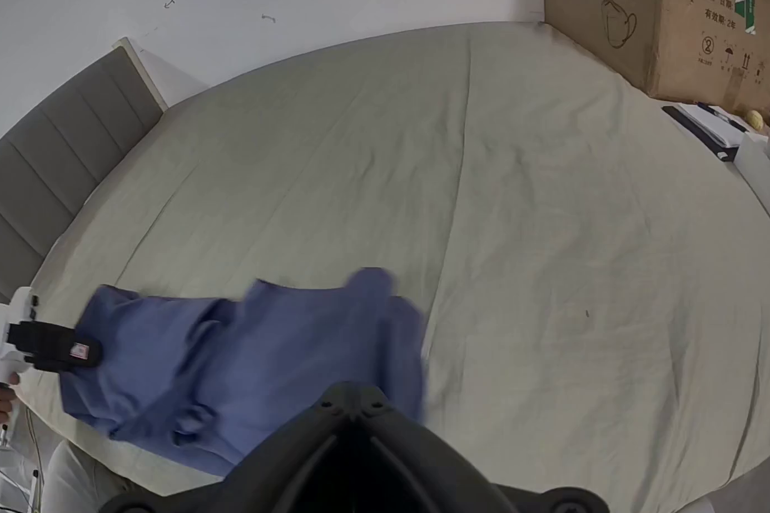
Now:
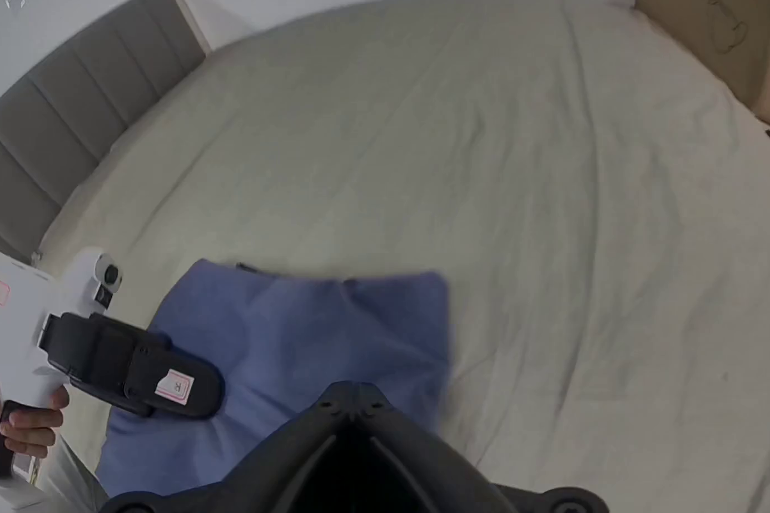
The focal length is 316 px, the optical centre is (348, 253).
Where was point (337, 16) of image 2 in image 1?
[275, 71]
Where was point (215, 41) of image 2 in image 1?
[170, 99]
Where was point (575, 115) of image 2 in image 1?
[451, 138]
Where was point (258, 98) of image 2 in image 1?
[209, 155]
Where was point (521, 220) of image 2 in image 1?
[393, 226]
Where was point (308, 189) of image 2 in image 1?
[246, 225]
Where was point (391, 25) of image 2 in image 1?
[317, 78]
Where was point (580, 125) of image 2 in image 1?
[454, 145]
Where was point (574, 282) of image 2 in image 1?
[430, 262]
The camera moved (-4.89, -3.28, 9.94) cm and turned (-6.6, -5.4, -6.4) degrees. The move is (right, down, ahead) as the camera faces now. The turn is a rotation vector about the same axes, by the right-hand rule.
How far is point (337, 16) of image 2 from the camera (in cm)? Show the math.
In image 1: (275, 71)
Lens distortion: too large to triangulate
Depth by eye ≈ 72.1 cm
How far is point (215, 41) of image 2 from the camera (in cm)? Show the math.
In image 1: (170, 99)
Lens distortion: too large to triangulate
Depth by eye ≈ 97.9 cm
